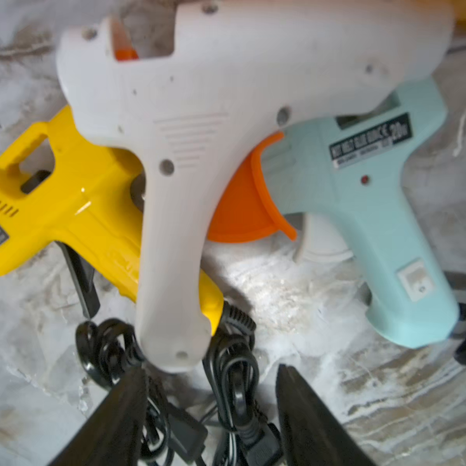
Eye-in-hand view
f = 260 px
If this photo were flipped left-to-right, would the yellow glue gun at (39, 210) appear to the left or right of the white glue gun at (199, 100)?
Right.
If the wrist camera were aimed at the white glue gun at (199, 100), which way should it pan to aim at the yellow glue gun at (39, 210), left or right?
Left.
